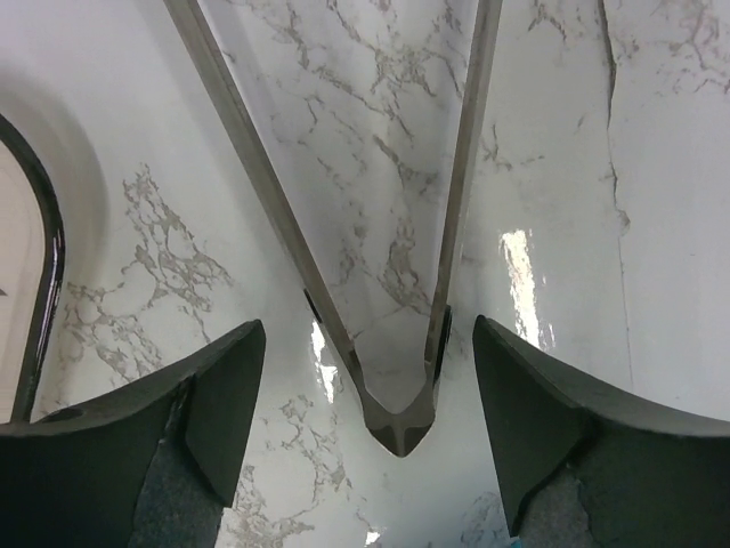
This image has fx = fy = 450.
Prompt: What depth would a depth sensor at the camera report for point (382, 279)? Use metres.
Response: About 0.152 metres.

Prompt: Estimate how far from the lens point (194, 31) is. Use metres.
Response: Its depth is about 0.138 metres.

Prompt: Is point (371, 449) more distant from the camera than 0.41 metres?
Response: No.

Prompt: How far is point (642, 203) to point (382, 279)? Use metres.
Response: Roughly 0.087 metres.

